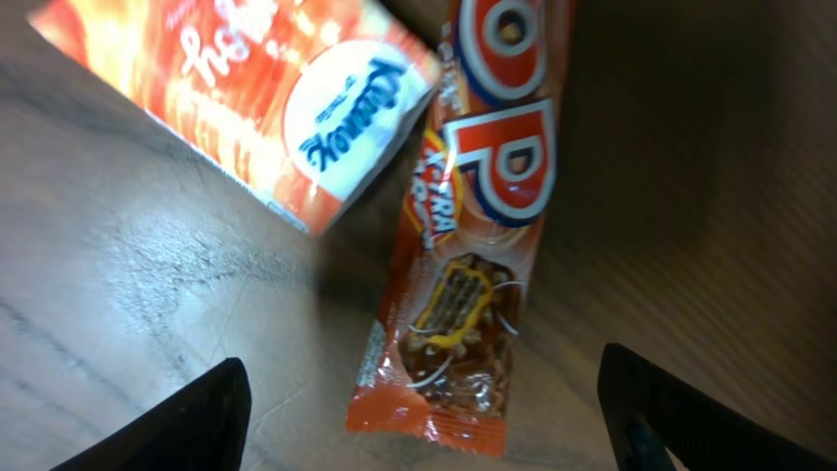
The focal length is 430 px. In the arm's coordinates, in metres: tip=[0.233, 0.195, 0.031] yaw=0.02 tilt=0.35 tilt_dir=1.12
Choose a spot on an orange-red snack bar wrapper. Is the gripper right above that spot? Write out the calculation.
Orange-red snack bar wrapper: pixel (432, 393)
Spot straight below the gripper: (400, 348)
Error right in the image ≈ 0.009 m
Error up in the image ≈ -0.013 m
Image right, in the arm's axes = (cos(yaw), sin(yaw)) = (cos(0.02), sin(0.02)) = (1.000, 0.020)
Image up, in the arm's axes = (-sin(yaw), cos(yaw)) = (-0.020, 1.000)
Move = error right × image right + error up × image up = 0.009 × (1.000, 0.020) + (-0.013) × (-0.020, 1.000) = (0.009, -0.013) m
Target = tip + move = (0.233, 0.195) + (0.009, -0.013) = (0.242, 0.182) m
Distance to move = √(0.009² + (-0.013)²) = 0.016 m
Lined up (within 0.02 m)? 0.016 < 0.02, so yes
